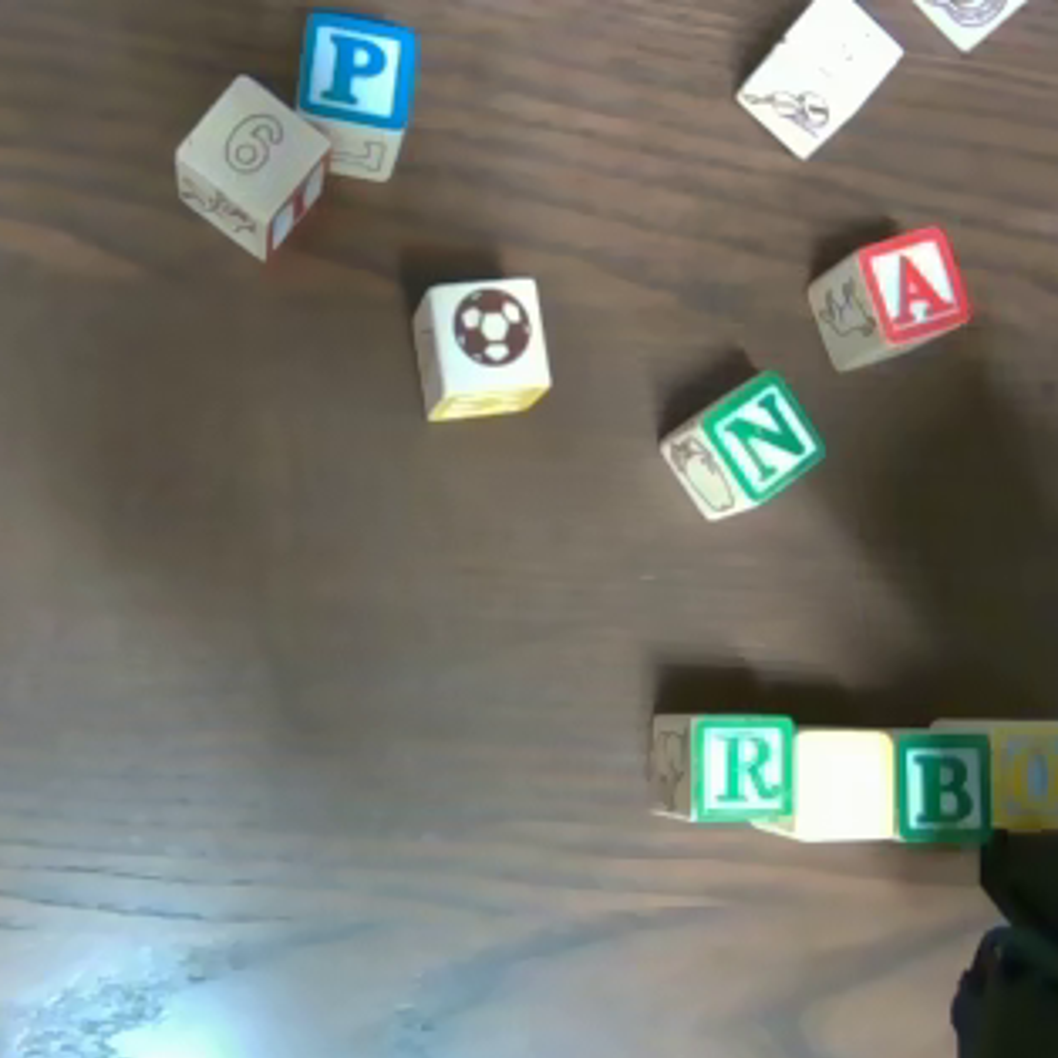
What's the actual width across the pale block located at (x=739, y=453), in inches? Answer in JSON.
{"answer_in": 1.6}
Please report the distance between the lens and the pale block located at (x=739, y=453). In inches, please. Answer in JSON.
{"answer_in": 12.0}
